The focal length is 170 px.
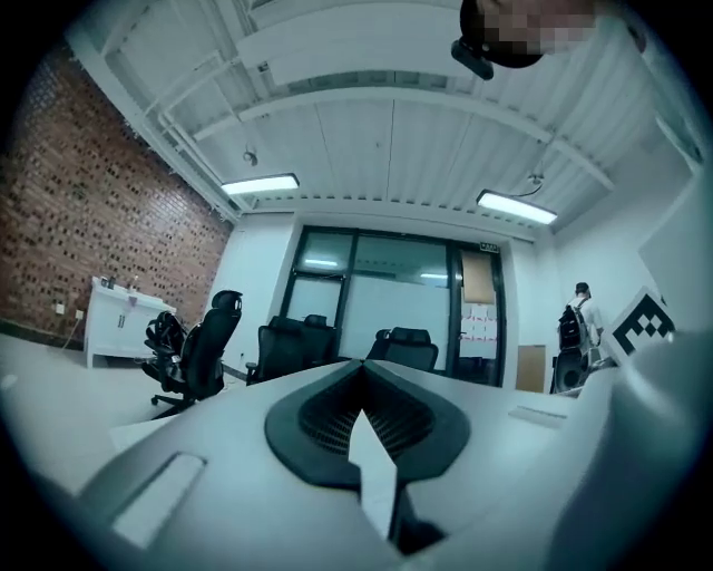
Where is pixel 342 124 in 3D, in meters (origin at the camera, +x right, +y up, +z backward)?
(-0.162, 1.586, -1.331)

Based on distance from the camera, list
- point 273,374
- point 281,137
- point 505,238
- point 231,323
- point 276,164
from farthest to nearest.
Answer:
point 505,238, point 276,164, point 281,137, point 273,374, point 231,323

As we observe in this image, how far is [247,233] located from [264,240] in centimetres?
44.8

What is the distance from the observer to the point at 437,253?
2546 millimetres

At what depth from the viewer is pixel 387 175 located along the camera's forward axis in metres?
1.919

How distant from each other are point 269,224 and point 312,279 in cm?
122.1

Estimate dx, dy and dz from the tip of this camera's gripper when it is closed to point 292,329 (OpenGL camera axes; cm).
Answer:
(-70.5, -46.5, -155.1)

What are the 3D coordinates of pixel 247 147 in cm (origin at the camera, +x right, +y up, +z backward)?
(-123.7, 148.6, -137.5)

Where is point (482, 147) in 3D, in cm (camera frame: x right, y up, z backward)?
(130.1, 139.2, -123.2)

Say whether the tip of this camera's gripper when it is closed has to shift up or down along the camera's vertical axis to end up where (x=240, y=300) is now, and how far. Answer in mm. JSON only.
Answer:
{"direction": "down", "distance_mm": 103}

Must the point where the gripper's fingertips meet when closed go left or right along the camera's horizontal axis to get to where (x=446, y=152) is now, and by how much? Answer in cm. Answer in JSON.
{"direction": "right", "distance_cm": 93.9}

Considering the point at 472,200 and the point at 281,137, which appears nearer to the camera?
the point at 281,137

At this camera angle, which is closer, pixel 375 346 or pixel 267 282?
pixel 375 346

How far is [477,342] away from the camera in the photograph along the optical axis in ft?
6.812

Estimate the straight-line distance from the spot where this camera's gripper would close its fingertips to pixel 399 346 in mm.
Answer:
1447

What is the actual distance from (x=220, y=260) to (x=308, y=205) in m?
1.841

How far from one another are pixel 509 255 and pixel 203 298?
5.017 meters

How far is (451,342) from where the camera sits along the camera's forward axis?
2112mm

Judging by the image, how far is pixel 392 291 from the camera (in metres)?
2.426

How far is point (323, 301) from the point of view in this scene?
2.429 m

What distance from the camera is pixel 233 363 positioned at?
1935mm

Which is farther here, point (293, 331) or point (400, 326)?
point (400, 326)

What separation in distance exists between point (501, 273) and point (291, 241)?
3.469 m

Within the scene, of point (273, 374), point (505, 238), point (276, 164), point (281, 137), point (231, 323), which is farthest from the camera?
point (505, 238)

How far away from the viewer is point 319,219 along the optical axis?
2.617m

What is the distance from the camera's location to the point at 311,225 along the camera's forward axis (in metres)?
2.820

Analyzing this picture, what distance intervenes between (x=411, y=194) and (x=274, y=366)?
2.633 metres
